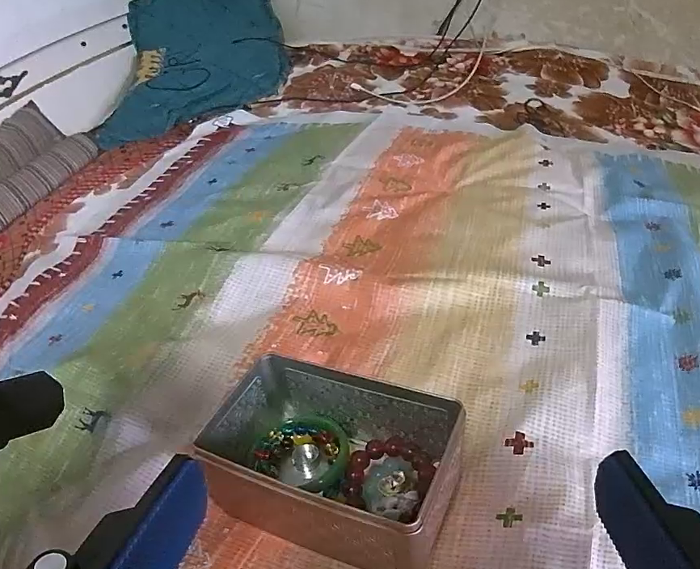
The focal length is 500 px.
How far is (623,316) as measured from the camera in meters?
0.395

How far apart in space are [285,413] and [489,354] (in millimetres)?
171

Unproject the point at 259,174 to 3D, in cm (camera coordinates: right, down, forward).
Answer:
(-13.3, -16.0, 70.6)

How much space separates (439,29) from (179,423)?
1.036 m

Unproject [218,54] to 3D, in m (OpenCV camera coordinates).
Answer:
(-0.308, -0.522, 1.021)

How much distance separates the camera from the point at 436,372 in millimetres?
383

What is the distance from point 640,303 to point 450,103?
58.3cm

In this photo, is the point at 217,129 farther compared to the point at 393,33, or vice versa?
the point at 393,33

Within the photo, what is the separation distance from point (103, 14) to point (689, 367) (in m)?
1.396

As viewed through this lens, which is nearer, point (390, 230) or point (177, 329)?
point (177, 329)

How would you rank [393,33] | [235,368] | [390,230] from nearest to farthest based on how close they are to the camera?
[235,368]
[390,230]
[393,33]

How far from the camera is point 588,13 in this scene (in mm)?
875

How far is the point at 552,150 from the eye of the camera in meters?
0.684

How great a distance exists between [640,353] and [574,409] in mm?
95

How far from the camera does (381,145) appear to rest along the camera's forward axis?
28.96 inches

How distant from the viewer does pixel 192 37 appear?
3.477 feet

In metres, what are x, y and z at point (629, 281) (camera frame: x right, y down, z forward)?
(0.276, -0.008, 0.440)

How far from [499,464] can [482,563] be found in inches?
2.97

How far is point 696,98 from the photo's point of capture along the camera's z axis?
76.6 centimetres

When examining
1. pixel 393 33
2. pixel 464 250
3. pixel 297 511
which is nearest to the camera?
pixel 297 511

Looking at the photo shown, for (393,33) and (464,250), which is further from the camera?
(393,33)

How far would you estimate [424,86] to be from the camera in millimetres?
930

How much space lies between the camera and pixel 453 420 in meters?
0.283
